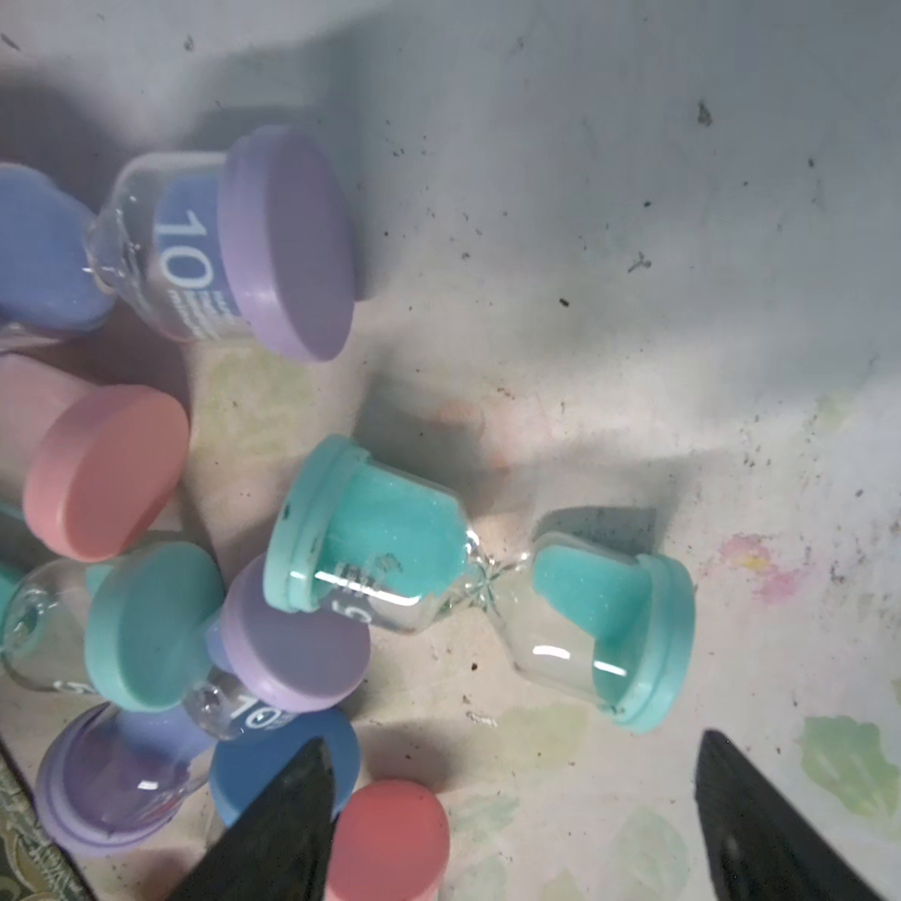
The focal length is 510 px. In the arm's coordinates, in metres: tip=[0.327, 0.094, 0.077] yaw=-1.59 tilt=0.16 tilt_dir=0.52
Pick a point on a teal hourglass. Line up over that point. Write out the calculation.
Teal hourglass: at (477, 585)
Spot straight below the gripper: (518, 559)
Gap right in the image ≈ -0.014 m
Gap up in the image ≈ -0.009 m
Image right, in the arm's axes = (cos(yaw), sin(yaw)) = (cos(-1.59), sin(-1.59)) = (-0.019, -1.000)
Image up, in the arm's axes = (-sin(yaw), cos(yaw)) = (1.000, -0.019)
Move = gap right · image right + gap up · image up = -0.014 · (-0.019, -1.000) + (-0.009) · (1.000, -0.019) = (-0.009, 0.014) m
New position = tip + move = (0.327, 0.094) + (-0.009, 0.014) = (0.318, 0.108) m
Distance to move = √((-0.009)² + 0.014²) = 0.017 m
Lined up already (within 0.02 m)? 0.017 < 0.02, so yes
